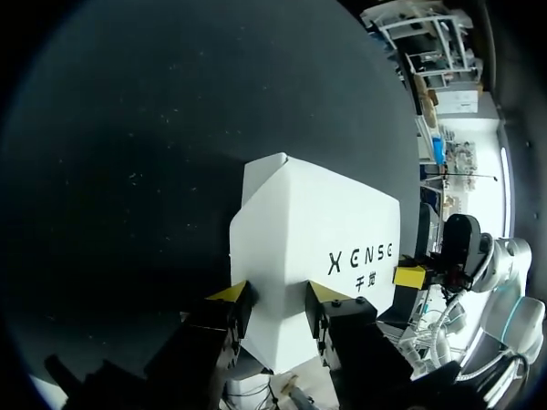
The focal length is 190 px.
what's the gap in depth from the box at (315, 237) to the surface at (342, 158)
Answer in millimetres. 86
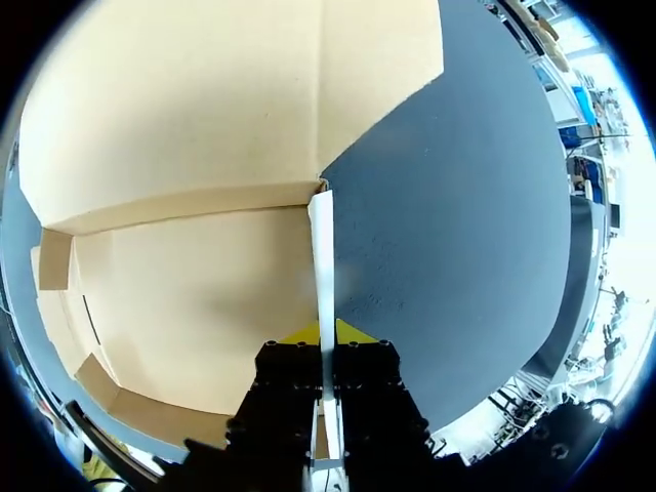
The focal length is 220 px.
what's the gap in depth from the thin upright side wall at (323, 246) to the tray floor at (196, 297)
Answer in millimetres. 25
